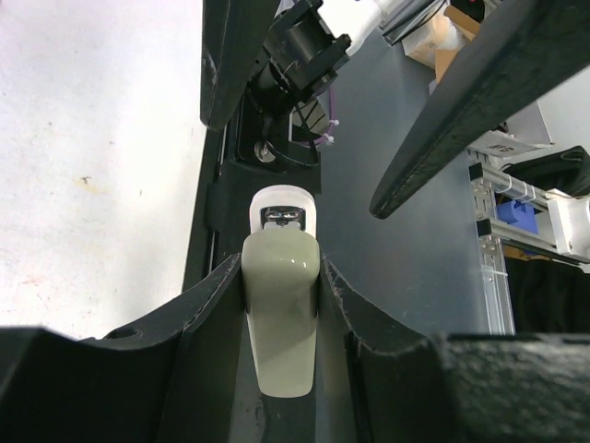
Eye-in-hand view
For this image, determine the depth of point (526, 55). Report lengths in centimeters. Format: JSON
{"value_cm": 7.6}
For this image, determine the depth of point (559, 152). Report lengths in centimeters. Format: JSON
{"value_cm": 181.0}
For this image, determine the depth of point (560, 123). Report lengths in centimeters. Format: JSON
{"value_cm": 191.3}
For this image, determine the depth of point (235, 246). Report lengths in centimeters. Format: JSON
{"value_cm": 41.0}
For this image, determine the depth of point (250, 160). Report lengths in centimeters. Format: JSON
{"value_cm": 44.0}
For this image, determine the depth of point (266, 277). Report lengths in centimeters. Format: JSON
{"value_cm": 12.6}
